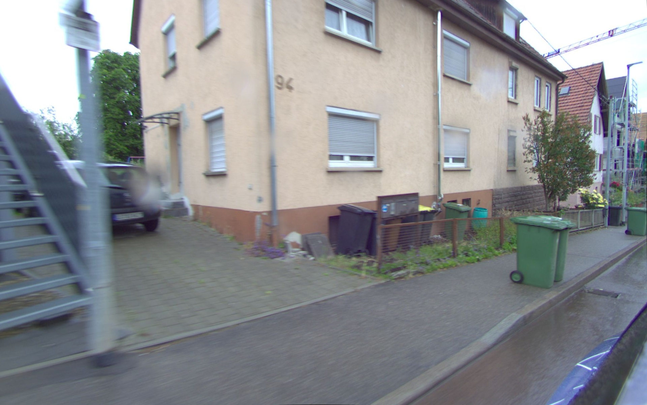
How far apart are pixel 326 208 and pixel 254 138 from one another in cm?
213

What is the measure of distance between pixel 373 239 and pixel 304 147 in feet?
8.08

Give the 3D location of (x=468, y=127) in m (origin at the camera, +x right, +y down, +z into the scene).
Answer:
(5.14, -2.34, 11.50)

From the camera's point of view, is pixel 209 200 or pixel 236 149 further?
pixel 209 200

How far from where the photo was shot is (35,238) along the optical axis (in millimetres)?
6154

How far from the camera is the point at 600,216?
49.9 feet

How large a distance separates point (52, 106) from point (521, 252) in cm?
3658

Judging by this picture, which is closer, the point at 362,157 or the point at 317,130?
the point at 317,130

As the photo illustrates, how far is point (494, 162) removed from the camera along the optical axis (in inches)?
507

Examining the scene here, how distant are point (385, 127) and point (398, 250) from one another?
9.96 feet

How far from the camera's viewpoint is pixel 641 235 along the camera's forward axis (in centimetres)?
1238

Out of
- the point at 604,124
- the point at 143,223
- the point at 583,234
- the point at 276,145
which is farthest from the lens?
the point at 604,124

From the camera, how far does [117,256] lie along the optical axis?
5.49m

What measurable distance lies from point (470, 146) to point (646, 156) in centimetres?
4134

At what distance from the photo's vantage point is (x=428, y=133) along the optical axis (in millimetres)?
9865

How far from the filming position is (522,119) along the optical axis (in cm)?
1464

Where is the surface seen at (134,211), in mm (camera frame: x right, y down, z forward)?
(-3599, 235, 6519)

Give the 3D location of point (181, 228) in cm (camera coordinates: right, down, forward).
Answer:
(-312, 66, 756)

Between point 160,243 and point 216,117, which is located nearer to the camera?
point 160,243

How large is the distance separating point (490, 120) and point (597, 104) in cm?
1822

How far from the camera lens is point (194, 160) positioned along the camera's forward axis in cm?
854

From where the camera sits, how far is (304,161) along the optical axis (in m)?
6.85

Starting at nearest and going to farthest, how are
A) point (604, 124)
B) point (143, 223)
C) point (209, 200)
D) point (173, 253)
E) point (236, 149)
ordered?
point (173, 253) < point (236, 149) < point (143, 223) < point (209, 200) < point (604, 124)
